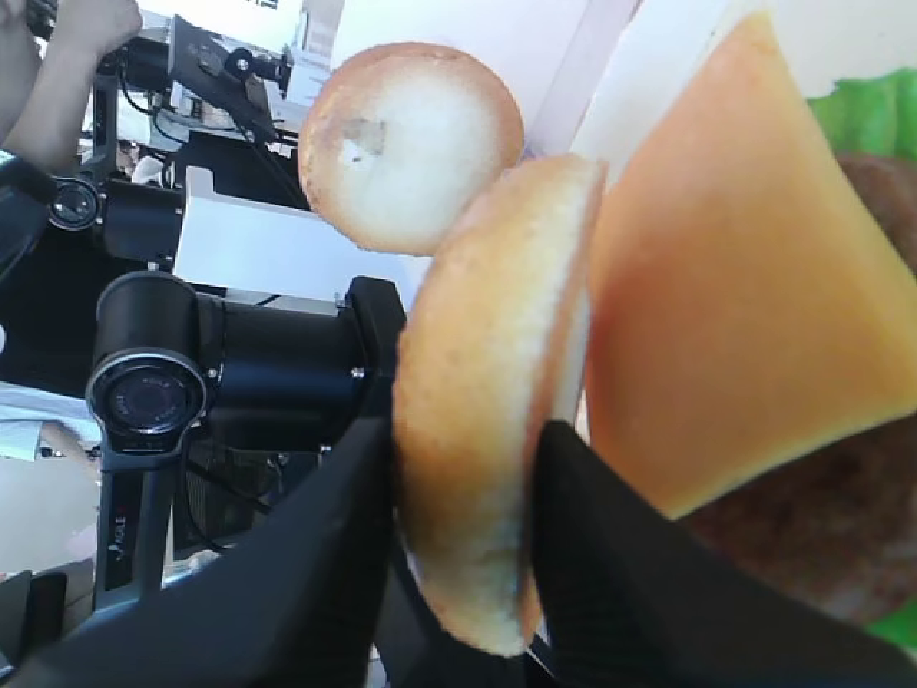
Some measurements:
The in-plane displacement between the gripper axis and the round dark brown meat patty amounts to 6.6 cm right and 1.3 cm down.
